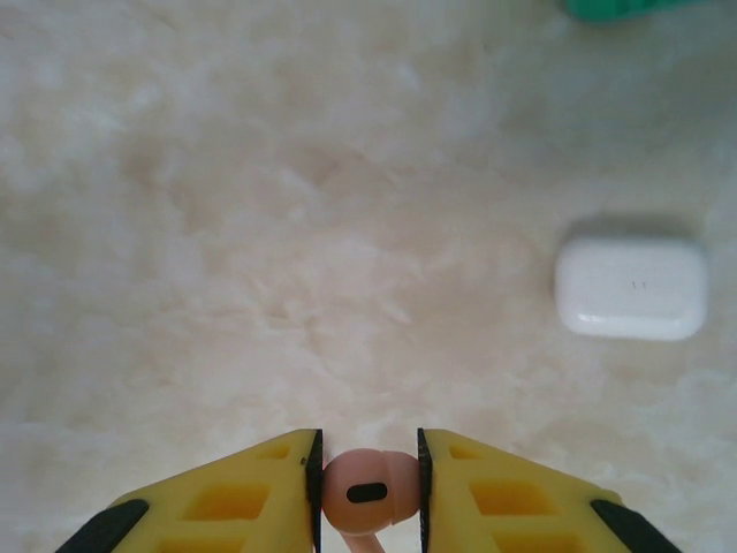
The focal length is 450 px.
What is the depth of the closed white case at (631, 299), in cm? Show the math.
Real size ≈ 4.2 cm
Endpoints: (631, 337), (632, 238)
Apparent size = √((632 − 631)² + (337 − 238)²) = 99 px
Distance = focal length × real size / apparent size = 450 × 4.2 / 99 = 19.1 cm
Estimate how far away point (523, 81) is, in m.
0.23
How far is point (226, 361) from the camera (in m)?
0.26
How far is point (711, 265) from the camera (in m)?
0.20
